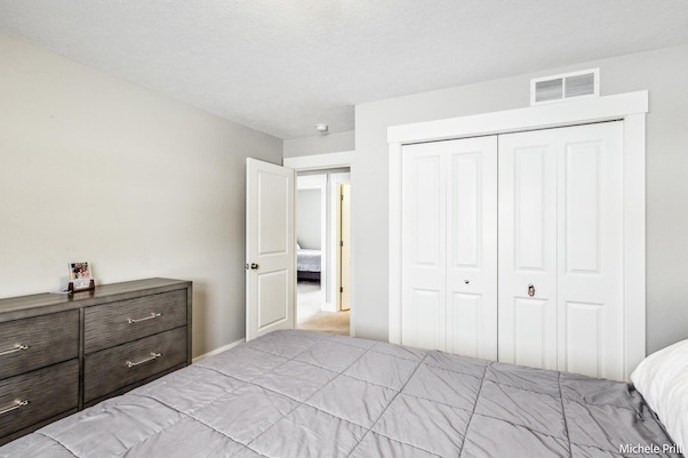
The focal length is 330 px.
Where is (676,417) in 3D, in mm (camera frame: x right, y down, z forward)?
(921, 523, 939)

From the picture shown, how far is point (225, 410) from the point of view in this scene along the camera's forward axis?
1.12 meters

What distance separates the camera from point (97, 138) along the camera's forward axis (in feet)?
7.60

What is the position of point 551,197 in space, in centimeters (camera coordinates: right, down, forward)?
(145, -22, 235)

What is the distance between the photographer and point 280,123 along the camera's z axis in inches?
137

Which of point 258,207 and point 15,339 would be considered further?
point 258,207

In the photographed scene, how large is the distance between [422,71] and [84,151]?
2392 mm

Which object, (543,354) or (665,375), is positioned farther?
(543,354)

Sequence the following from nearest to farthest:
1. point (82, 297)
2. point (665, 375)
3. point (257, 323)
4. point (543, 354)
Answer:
point (665, 375) < point (82, 297) < point (543, 354) < point (257, 323)

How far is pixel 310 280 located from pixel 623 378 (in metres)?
6.07

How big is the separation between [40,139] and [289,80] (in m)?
1.63

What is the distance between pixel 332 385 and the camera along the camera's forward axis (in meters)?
1.32

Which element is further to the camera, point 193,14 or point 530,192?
point 530,192

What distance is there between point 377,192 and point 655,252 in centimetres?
186

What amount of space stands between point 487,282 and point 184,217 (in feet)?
8.49

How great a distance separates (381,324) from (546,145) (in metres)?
1.87

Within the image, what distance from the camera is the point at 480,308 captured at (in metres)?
2.57

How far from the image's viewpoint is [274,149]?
399cm

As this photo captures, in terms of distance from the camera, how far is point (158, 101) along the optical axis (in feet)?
8.87

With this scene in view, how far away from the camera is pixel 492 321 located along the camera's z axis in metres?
2.53

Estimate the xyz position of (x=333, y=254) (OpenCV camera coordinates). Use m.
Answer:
(-0.17, 0.40, 5.28)

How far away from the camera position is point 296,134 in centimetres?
385

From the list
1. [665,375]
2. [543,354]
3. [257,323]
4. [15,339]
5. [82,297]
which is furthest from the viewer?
[257,323]
